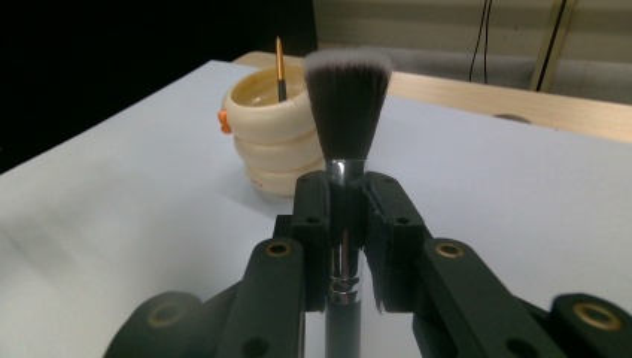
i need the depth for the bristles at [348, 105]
Roughly 82 millimeters.
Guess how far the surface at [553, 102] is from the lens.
383 millimeters.
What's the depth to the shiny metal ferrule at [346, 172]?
89 millimeters, roughly.
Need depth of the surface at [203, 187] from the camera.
The camera is 355 millimeters from the surface at [203, 187].
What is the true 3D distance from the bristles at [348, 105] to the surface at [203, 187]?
About 303 millimeters, straight-line.
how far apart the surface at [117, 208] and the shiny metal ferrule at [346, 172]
Looks like 353 millimeters.
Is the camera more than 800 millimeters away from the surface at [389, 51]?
yes
